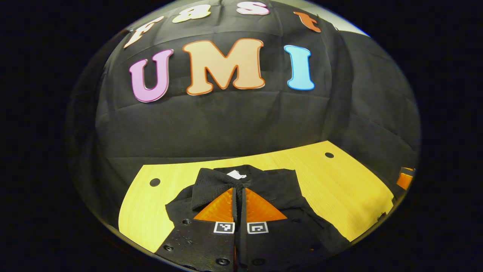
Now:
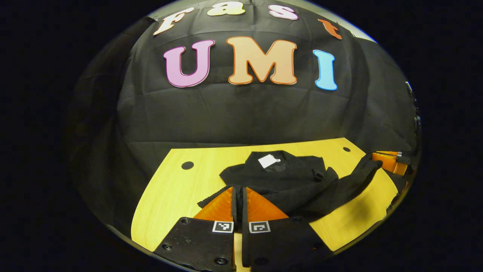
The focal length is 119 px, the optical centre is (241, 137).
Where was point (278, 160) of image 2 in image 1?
[244, 176]
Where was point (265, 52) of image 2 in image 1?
[225, 55]
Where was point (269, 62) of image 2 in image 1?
[230, 66]
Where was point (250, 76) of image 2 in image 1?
[209, 84]
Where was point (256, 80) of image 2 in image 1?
[217, 87]
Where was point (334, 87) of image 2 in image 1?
[311, 85]
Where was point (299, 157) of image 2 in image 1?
[268, 171]
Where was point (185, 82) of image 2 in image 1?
[148, 97]
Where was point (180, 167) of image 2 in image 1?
[149, 184]
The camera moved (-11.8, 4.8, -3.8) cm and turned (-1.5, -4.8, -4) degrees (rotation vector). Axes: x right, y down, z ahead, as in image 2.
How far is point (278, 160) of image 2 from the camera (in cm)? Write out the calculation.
Same point in image 1: (244, 176)
Lens distortion: too large to triangulate
Depth ≈ 46.7 cm
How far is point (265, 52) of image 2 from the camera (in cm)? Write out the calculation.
Same point in image 1: (225, 55)
Lens distortion: too large to triangulate
Depth ≈ 42.3 cm
